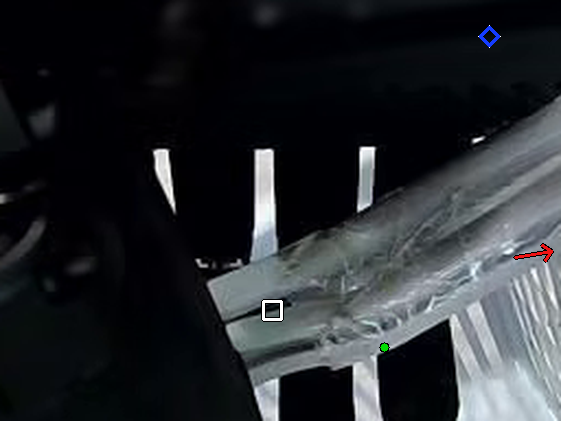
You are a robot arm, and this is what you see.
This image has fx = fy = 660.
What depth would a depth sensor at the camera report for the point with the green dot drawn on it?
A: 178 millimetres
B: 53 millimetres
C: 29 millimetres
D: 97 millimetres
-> D
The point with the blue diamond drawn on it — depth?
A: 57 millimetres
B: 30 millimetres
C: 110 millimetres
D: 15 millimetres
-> A
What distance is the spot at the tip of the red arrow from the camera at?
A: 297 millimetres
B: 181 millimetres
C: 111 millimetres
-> C
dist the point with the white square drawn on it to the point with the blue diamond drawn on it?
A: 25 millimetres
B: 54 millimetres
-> B
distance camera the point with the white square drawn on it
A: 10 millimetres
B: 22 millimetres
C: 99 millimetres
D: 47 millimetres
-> C
